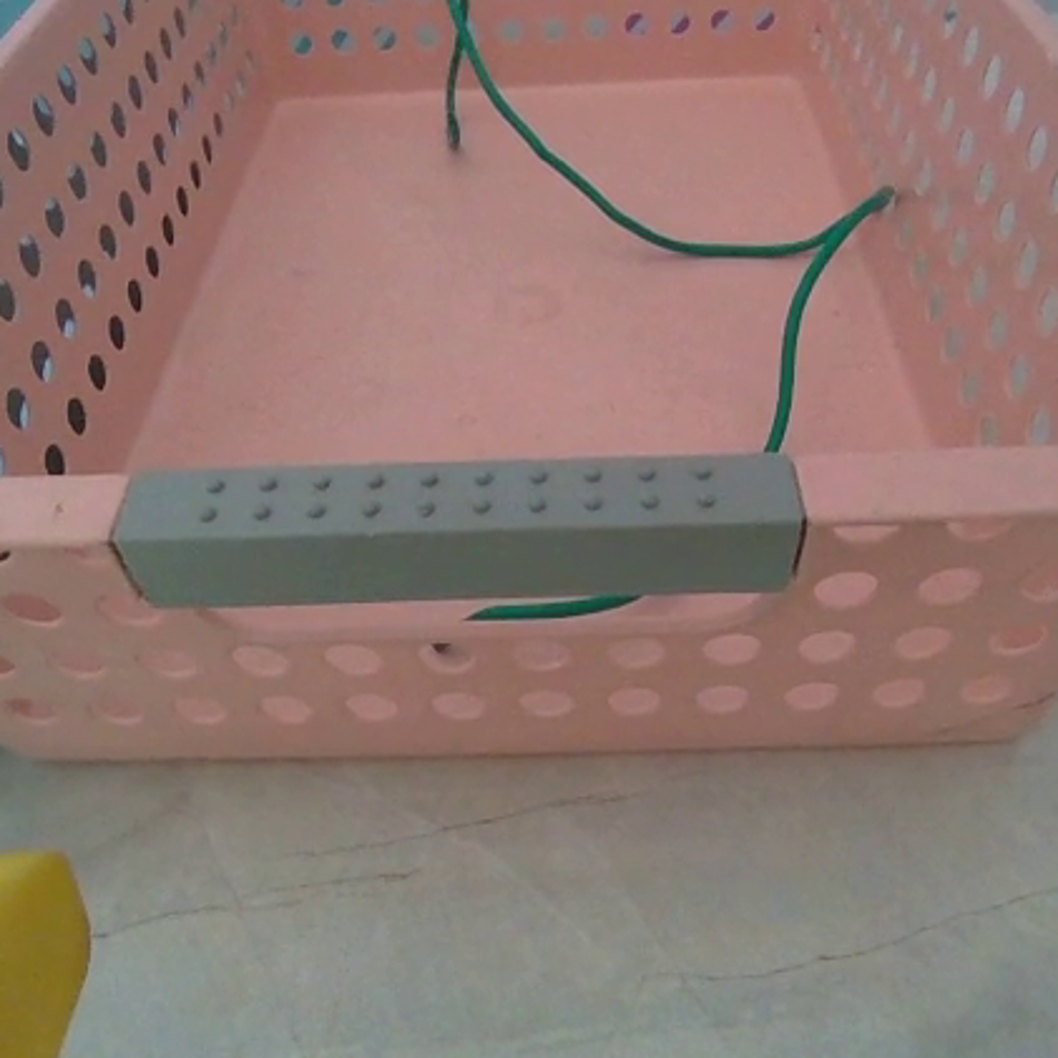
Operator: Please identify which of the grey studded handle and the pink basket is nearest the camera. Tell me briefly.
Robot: The grey studded handle is the nearer one.
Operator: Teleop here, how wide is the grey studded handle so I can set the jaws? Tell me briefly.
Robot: 1.6 cm or so.
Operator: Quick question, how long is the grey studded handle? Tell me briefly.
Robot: About 7.9 cm.
